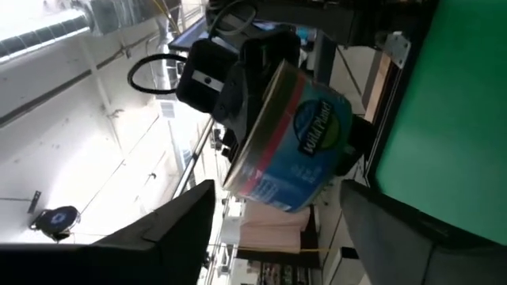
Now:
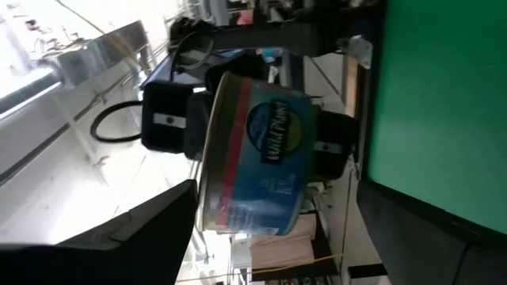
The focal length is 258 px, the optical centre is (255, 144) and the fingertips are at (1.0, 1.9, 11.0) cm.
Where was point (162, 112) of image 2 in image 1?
[202, 71]
